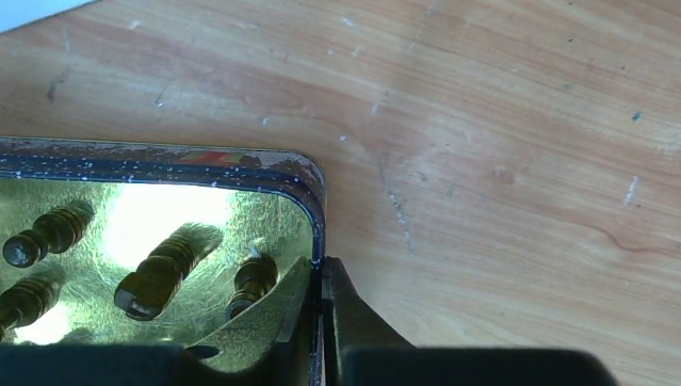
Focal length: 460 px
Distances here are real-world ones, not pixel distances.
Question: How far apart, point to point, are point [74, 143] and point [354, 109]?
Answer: ~0.099m

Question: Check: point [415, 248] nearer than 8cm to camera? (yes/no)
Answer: no

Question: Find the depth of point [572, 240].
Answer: ~0.184m

